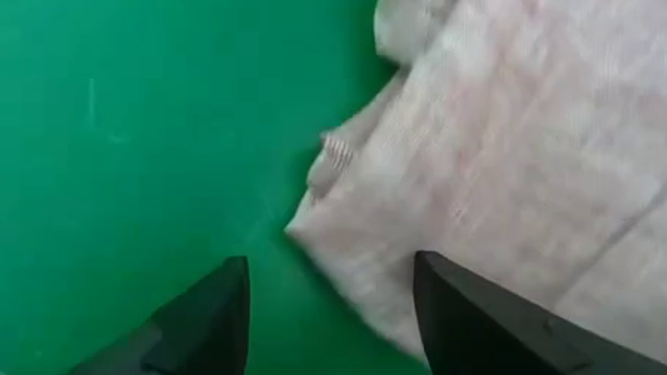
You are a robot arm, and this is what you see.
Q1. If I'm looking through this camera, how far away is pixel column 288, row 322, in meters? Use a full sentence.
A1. The z-distance from the camera to pixel column 288, row 322 is 0.113 m.

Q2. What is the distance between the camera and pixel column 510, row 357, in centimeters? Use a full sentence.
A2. From the viewpoint of this photo, pixel column 510, row 357 is 7.2 cm away.

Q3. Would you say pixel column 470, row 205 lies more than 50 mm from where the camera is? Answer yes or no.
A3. yes

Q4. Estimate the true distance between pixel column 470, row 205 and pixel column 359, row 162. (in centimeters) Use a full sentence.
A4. Taking depth into account, pixel column 470, row 205 and pixel column 359, row 162 are 3.0 cm apart.

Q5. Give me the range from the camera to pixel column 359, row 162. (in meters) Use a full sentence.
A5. Pixel column 359, row 162 sits 0.112 m from the camera.

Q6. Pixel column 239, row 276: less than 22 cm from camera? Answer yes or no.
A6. yes

